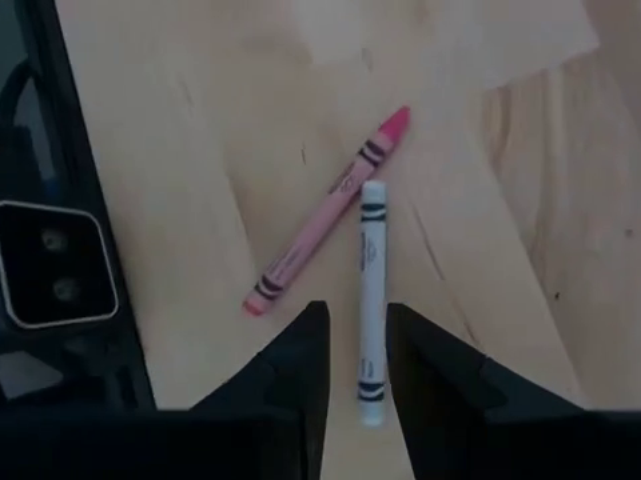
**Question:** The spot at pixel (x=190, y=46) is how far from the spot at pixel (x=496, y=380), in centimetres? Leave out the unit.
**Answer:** 17.4

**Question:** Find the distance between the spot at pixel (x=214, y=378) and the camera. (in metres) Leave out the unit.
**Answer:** 0.166

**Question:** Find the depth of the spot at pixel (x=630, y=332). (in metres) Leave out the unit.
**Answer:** 0.135

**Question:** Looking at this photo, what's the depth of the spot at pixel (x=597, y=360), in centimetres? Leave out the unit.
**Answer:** 13.7

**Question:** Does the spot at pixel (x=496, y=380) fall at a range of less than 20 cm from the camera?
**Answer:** Yes.

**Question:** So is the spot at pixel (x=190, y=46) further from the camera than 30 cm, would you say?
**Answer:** No.

